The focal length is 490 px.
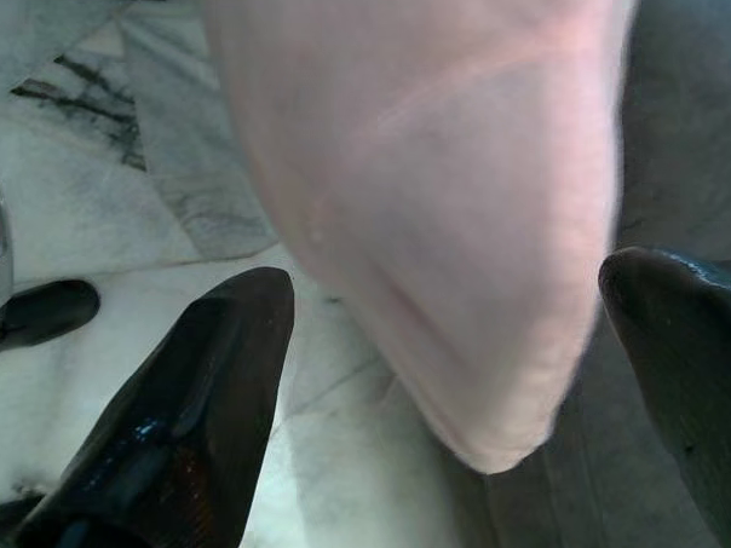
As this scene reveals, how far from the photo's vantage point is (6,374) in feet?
1.994

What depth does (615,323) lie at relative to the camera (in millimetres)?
99

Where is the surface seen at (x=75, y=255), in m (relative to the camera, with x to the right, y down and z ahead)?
(-0.389, -0.024, 0.664)

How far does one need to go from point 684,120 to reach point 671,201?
0.055 m

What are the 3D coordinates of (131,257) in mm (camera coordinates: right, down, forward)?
(-326, -23, 687)

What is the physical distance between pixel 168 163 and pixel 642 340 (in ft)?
2.498

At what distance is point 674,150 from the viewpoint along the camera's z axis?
331 mm

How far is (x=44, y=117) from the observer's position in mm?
699

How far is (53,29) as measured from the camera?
74.2 cm

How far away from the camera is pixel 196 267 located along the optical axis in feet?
2.349

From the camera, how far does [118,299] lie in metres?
0.667

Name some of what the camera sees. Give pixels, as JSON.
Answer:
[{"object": "pillow", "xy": [443, 184]}]

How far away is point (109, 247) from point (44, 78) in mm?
273

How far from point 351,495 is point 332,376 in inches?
6.89

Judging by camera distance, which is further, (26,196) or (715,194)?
(26,196)

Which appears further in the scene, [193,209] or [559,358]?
[193,209]

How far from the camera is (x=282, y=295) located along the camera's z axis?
0.292 ft

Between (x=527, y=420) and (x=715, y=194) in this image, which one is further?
(x=715, y=194)
